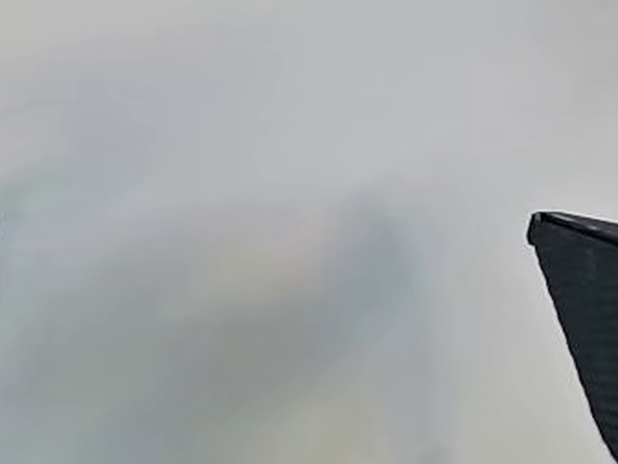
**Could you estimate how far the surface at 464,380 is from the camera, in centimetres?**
14.6 centimetres

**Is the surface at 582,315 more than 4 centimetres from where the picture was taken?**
yes

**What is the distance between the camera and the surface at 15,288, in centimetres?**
11.4 centimetres

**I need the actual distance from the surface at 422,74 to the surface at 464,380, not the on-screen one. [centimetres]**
12.0 centimetres

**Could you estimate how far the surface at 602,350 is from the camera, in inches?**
3.3 inches

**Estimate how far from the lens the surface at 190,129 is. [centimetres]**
15.6 centimetres

